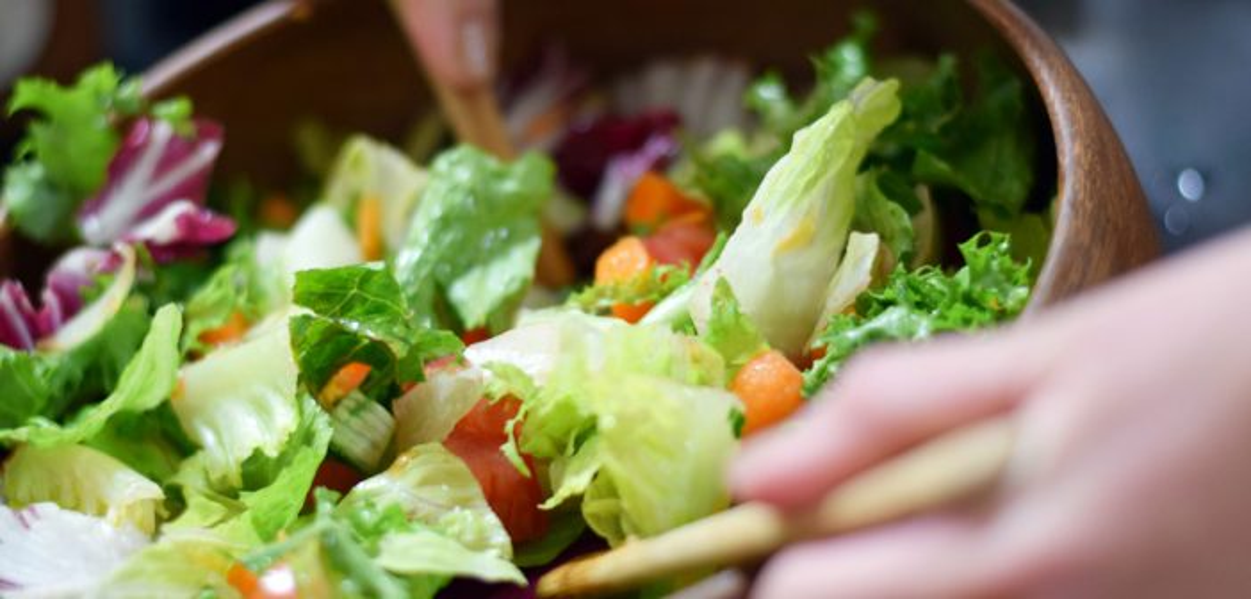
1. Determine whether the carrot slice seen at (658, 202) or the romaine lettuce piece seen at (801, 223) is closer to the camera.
the romaine lettuce piece
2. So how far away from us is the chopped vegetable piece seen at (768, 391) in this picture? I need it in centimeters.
approximately 54.8 centimeters
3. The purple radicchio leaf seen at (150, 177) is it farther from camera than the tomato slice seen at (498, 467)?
yes
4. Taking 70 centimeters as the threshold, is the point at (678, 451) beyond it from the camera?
no
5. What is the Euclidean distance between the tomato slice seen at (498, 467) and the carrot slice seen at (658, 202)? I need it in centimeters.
approximately 16.6 centimeters
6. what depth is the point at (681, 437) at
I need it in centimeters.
approximately 53.1 centimeters
